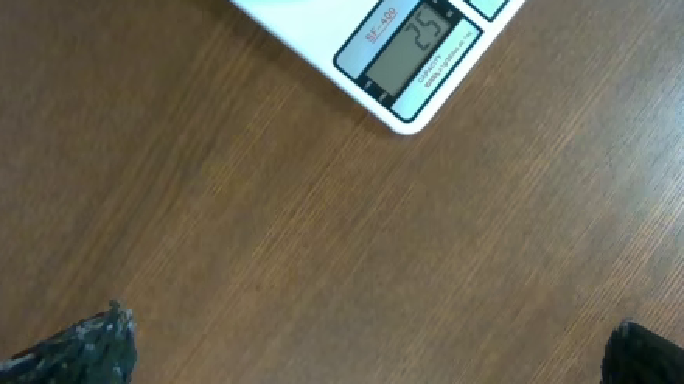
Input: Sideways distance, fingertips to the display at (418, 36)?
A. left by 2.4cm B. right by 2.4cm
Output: B
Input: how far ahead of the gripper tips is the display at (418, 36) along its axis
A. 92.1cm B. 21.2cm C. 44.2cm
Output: B
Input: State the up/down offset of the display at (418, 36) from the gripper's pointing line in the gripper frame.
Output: up by 1.4cm
